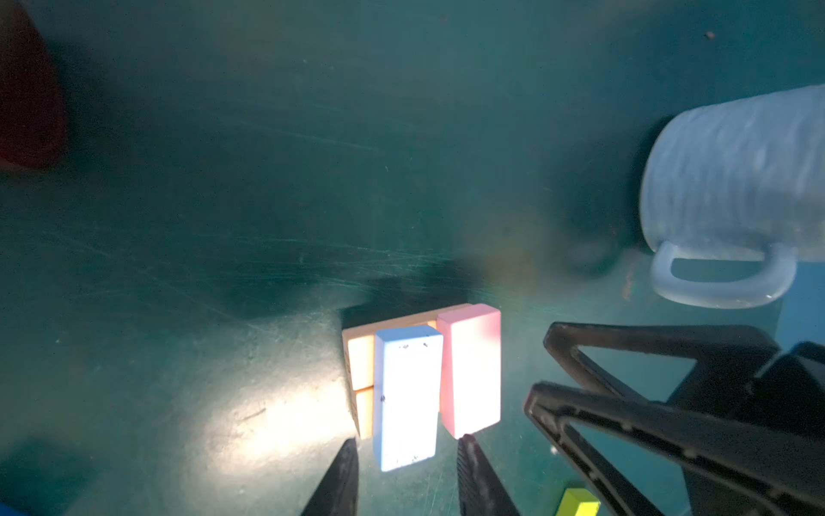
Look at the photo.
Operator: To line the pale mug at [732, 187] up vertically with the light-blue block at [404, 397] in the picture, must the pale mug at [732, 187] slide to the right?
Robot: No.
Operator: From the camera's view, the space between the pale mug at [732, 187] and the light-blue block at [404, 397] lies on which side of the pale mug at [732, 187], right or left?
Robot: Left.
